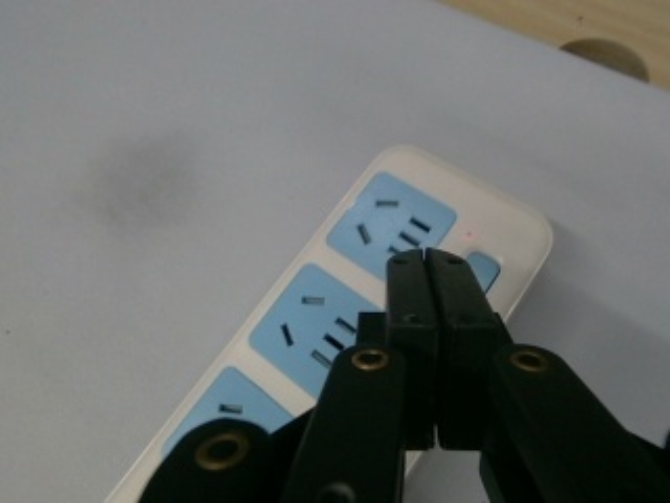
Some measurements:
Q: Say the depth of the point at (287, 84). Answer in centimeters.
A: 22.5 cm.
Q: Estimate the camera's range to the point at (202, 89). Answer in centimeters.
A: 23.7 cm.
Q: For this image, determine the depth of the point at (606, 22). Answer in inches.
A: 8.8 in.
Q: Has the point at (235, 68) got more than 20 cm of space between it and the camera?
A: Yes.
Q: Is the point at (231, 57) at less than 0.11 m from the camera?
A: No.
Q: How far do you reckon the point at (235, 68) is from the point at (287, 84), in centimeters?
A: 3.2 cm.
